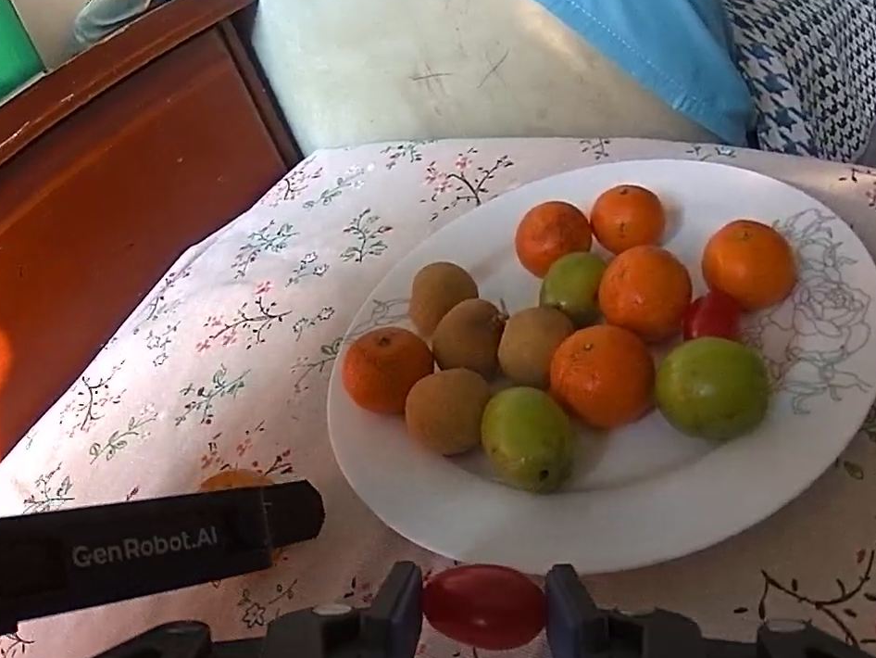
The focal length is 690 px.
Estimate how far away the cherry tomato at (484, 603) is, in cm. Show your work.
Actual span ≈ 1.7 cm
Opposite edges: (484, 565), (484, 649)
Apparent span = 649 - 565 = 84 px
Distance = focal length · actual span / apparent span = 690 · 1.7 / 84 = 14.0 cm
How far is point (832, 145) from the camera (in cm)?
52.9
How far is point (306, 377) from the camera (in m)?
0.294
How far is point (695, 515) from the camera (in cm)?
17.5
